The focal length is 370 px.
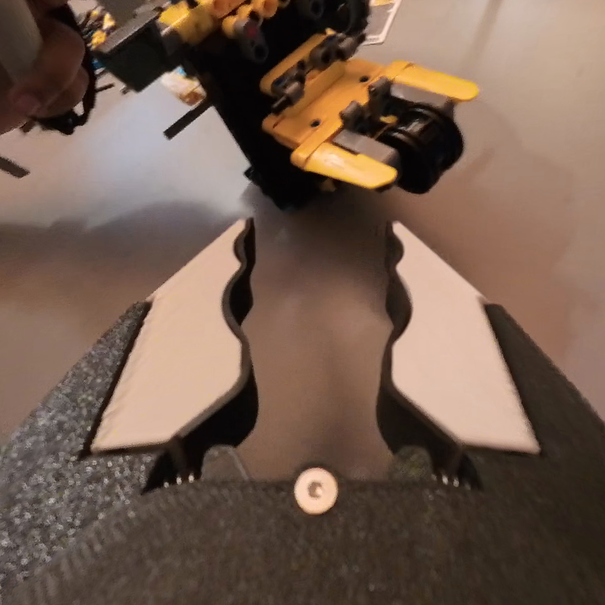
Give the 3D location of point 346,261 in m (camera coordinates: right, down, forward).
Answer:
(0.026, -0.025, 0.205)

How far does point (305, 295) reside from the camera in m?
0.204

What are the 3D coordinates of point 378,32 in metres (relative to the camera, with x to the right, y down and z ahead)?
(0.068, -0.240, 0.292)

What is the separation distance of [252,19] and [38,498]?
0.158 metres

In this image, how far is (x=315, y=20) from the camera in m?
0.147

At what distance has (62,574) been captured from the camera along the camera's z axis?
1.99 inches

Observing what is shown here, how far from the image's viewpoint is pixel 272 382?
0.622 ft

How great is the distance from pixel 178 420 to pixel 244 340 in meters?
0.021

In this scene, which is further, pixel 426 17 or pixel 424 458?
pixel 426 17

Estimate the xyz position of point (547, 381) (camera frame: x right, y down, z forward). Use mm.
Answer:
(49, 15, 72)

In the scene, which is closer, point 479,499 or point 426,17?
point 479,499

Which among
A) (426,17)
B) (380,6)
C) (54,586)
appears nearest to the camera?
(54,586)

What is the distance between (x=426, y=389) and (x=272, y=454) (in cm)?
11.9

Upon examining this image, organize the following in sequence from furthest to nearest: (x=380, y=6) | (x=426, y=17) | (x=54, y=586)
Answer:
(x=380, y=6)
(x=426, y=17)
(x=54, y=586)

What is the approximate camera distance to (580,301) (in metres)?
0.155

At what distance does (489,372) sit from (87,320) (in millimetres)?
250

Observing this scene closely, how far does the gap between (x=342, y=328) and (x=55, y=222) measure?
273 millimetres

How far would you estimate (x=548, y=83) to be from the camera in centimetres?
20.9

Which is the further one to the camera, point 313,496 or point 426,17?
point 426,17

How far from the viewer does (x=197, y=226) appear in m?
0.258

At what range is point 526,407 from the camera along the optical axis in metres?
0.068

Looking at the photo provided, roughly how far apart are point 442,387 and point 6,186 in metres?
0.460

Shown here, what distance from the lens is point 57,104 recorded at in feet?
0.724
